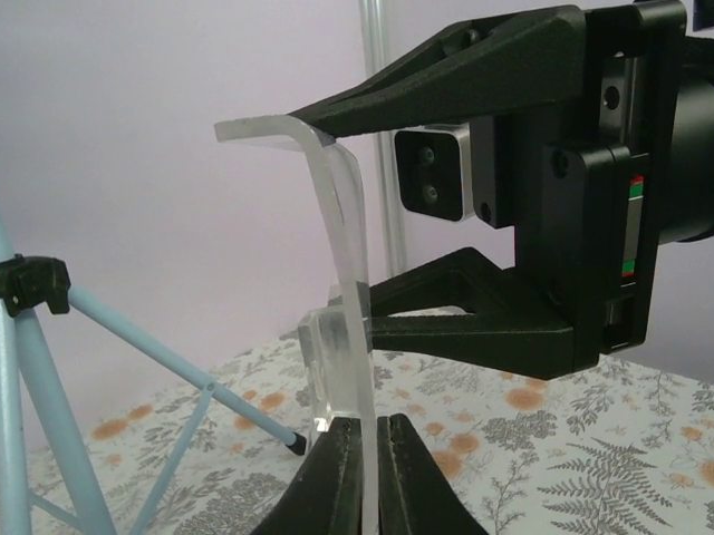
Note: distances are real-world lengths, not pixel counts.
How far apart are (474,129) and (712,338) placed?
22.78 inches

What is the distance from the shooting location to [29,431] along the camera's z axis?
570mm

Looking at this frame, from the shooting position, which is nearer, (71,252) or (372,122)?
(372,122)

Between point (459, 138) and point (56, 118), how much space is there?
52.3 cm

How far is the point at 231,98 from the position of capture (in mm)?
666

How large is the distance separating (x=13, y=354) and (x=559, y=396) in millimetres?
524

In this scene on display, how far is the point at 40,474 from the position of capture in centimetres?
53.3

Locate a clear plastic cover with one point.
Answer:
(339, 224)

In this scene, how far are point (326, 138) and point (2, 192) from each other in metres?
0.544

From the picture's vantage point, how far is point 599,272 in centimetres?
13.5

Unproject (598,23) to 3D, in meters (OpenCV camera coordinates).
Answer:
(0.061, -0.061, 0.119)

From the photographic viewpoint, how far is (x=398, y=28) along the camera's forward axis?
30.79 inches

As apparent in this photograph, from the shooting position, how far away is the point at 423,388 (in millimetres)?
605

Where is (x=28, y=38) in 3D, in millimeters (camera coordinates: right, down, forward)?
(-343, -240, 502)

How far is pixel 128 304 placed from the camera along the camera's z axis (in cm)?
62.2

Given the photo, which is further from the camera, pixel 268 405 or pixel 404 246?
pixel 404 246

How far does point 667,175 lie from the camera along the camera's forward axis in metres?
0.129

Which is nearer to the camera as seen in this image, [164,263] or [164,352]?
[164,352]
